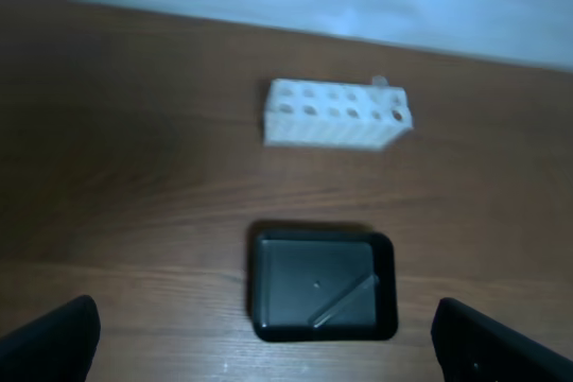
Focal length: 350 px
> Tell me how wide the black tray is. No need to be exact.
around 0.19 m
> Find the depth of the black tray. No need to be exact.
around 0.47 m
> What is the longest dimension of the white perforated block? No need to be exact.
around 0.19 m
